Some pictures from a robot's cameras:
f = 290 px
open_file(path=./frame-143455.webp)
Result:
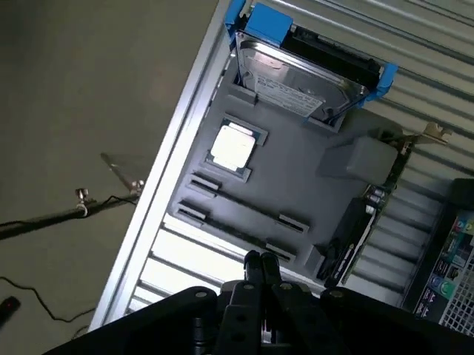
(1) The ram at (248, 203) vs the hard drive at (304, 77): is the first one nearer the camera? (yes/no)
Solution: No.
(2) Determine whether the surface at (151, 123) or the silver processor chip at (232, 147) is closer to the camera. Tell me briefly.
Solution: The silver processor chip at (232, 147) is in front.
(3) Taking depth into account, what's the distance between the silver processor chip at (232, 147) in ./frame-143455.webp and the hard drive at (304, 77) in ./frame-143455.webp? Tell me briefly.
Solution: I get 5.3 in.
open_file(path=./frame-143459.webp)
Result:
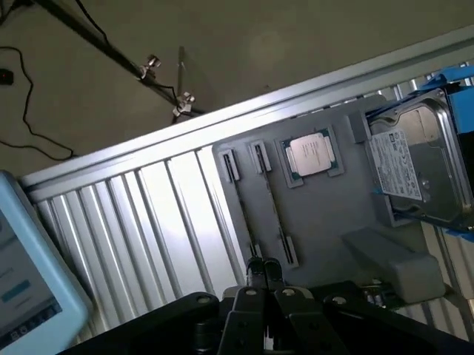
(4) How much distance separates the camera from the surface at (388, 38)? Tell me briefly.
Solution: 45.9 in from the camera.
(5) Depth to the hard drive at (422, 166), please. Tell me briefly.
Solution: Roughly 8.7 in.
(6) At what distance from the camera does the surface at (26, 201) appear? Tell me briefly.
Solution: Depth: 13.3 in.
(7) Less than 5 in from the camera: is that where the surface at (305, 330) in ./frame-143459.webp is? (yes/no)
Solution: Yes.
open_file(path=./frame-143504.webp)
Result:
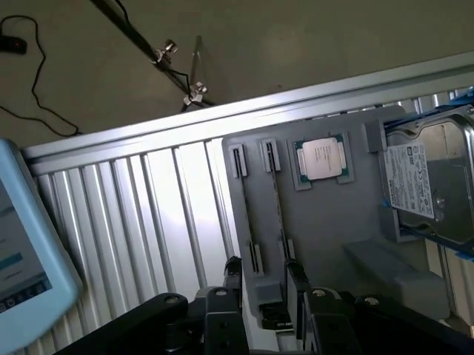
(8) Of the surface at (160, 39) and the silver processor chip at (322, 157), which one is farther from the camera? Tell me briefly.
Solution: The surface at (160, 39) is more distant.
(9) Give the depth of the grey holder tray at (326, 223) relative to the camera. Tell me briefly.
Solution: About 12.8 in from the camera.
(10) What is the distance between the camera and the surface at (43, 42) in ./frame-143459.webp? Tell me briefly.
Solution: 50.0 in or so.
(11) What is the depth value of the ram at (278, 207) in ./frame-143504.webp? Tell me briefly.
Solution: It's 12.6 in away.
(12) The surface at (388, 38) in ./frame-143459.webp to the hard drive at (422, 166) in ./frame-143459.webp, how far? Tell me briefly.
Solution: Close to 47.1 in.
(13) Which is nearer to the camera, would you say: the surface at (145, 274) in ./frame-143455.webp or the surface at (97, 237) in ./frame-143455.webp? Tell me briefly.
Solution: The surface at (145, 274) in ./frame-143455.webp is closest.
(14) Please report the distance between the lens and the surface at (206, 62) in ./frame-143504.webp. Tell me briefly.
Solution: Depth: 47.5 in.
